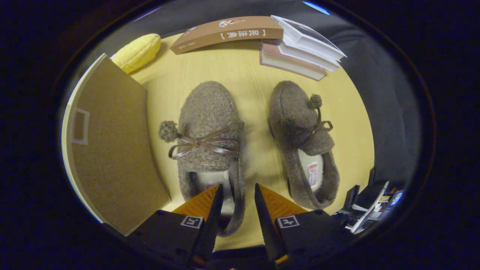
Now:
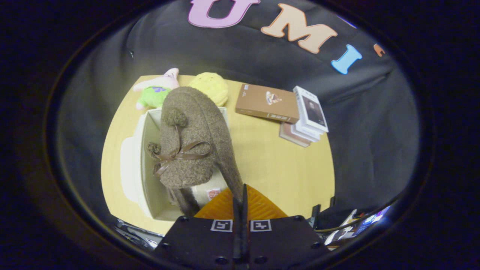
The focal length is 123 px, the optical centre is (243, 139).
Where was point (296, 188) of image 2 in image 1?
hidden
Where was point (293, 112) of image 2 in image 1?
[268, 24]
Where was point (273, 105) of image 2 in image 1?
[229, 25]
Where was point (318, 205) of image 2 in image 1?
[356, 186]
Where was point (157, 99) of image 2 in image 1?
out of view
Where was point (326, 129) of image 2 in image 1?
[342, 53]
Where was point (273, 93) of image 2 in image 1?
[230, 20]
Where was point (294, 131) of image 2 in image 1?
[286, 50]
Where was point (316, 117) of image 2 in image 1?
[316, 35]
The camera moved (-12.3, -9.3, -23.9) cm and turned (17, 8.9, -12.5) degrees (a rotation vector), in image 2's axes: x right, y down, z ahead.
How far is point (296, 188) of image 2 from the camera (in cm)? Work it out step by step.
Same point in image 1: hidden, so can't triangulate
Depth by eye ≈ 43.6 cm
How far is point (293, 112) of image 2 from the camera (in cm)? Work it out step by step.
Same point in image 1: (268, 24)
Lens distortion: too large to triangulate
Depth by eye ≈ 46.5 cm
